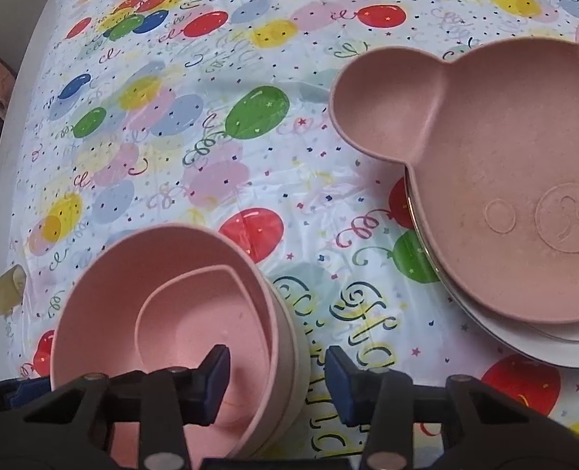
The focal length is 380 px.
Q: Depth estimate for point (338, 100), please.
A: Point (338, 100) sits 19.0 cm from the camera.
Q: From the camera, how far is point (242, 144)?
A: Point (242, 144) has a depth from the camera of 27.3 cm.
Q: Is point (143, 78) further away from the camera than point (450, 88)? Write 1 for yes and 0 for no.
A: 1
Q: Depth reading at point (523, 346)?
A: Relative to the camera, point (523, 346) sits at a depth of 14.8 cm.
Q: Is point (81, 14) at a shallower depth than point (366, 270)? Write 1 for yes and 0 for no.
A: 0
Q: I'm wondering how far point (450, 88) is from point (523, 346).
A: The distance from point (523, 346) to point (450, 88) is 14.0 cm.
